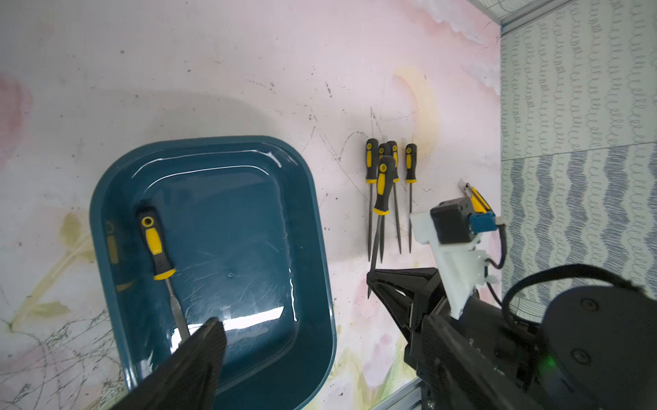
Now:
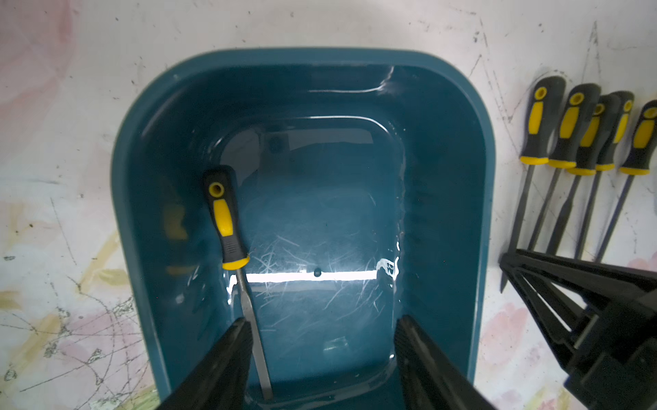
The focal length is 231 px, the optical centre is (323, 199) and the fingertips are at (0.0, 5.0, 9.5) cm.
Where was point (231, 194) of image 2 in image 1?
[159, 224]
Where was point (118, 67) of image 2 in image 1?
[61, 147]
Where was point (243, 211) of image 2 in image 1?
[168, 235]
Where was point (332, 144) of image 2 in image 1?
[230, 183]
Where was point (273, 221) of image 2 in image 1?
[192, 240]
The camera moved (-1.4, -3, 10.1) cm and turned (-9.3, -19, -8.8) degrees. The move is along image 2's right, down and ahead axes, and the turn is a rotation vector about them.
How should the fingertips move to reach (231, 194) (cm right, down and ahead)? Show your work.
In image 1: (159, 224)
Lens distortion: small
With the camera's turn undone = (159, 224) rotated by (9.3, 19, 8.8) degrees = (256, 169)
Shift in x = 256 - 231 = 25 px
Pixels from centre = 256 - 323 = -67 px
Depth = (focal length * move right - pixels from centre * move ahead) / shift = (231 * (-1.4) - (-67) * 10.1) / 25 = (-323.4 - (-676.7)) / 25 = 353.3 / 25 = 14.1 cm
Right of the camera = (x - centre x) * depth / focal length = (231 - 323) * 14.1 / 231 = -5.6 cm
Down from the camera = (y - centre y) * depth / focal length = (194 - 199) * 14.1 / 231 = -0.3 cm
From the fingertips = (right, down, depth) - fingertips = (-5.6, -0.3, 14.1) - (0.0, 5.0, 9.5) = (-5.6, -5.3, 4.6) cm
Between the fingers? no
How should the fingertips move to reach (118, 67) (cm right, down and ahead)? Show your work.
In image 1: (61, 147)
Lens distortion: small
With the camera's turn undone = (61, 147) rotated by (9.3, 19, 8.8) degrees = (194, 96)
Shift in x = 194 - 118 = 76 px
Pixels from centre = 194 - 323 = -129 px
Depth = (focal length * move right - pixels from centre * move ahead) / shift = (231 * (-1.4) - (-129) * 10.1) / 76 = (-323.4 - (-1302.9)) / 76 = 979.5 / 76 = 12.9 cm
Right of the camera: about -11.5 cm
Down from the camera: about -6.9 cm
From the fingertips = (right, down, depth) - fingertips = (-11.5, -6.9, 12.9) - (0.0, 5.0, 9.5) = (-11.5, -11.9, 3.4) cm
Between the fingers? no
